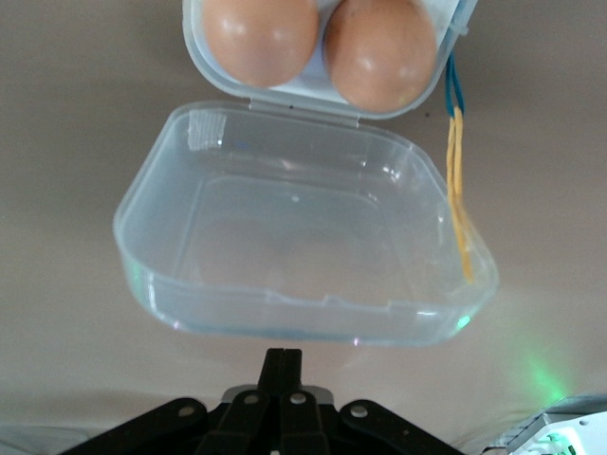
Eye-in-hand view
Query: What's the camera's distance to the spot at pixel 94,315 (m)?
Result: around 0.305 m
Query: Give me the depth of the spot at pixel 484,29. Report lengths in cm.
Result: around 16.9 cm
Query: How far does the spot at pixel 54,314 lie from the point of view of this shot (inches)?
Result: around 11.8 in
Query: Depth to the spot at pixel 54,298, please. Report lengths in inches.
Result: around 11.2 in
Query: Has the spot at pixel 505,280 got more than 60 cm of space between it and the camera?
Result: no
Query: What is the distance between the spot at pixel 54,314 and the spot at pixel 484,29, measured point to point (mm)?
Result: around 357 mm
